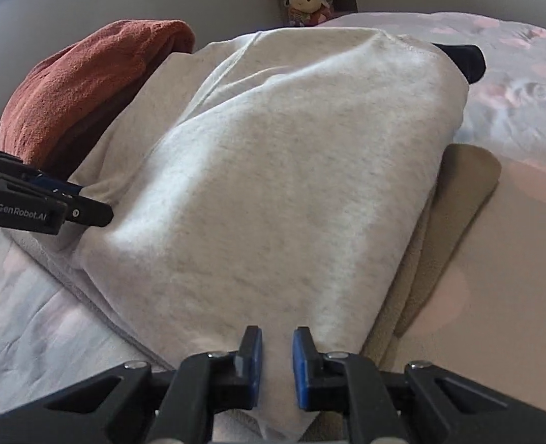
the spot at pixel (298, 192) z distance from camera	19.2 cm
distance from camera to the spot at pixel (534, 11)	110.1 cm
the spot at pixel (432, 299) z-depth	24.2 cm
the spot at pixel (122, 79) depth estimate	35.2 cm
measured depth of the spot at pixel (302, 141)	20.7 cm
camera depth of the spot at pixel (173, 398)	7.1 cm
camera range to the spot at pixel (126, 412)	6.7 cm
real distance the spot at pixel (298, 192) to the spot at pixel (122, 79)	26.8 cm
